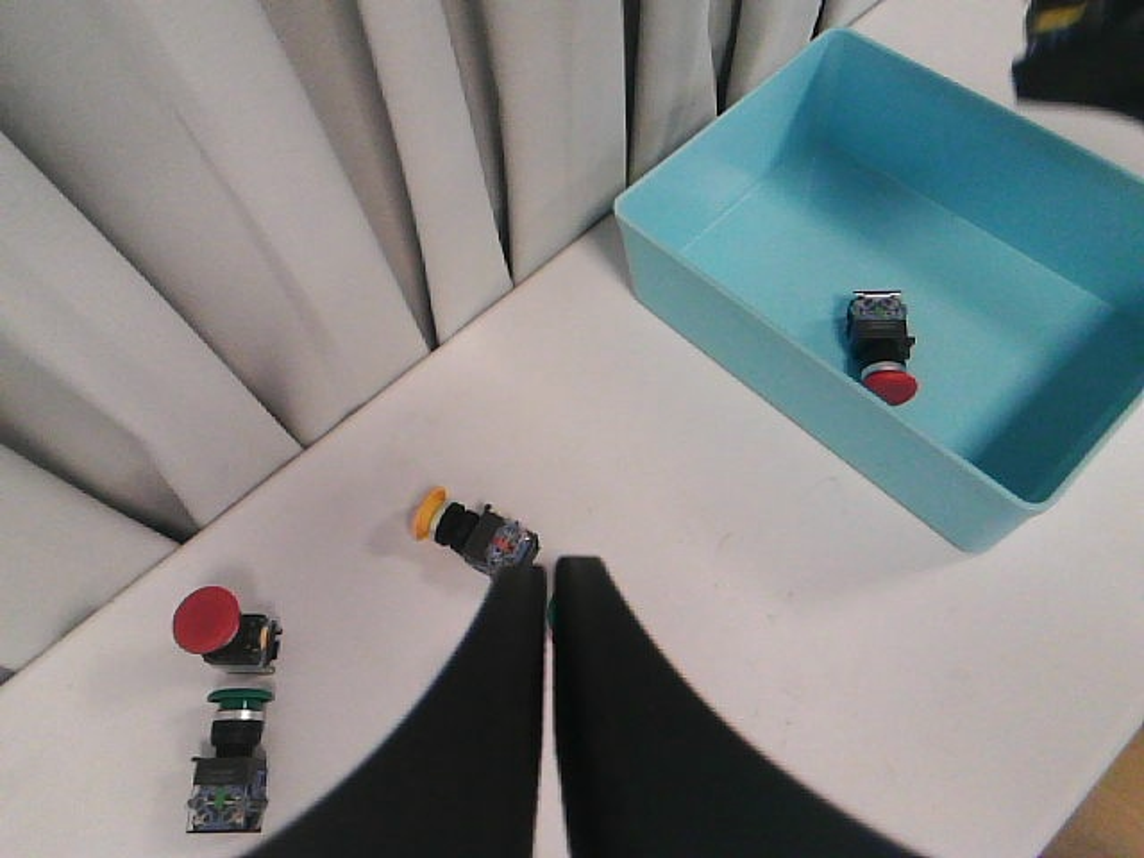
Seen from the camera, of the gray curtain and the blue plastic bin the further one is the blue plastic bin.
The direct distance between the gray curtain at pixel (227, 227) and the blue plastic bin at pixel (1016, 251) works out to 53.9 centimetres.
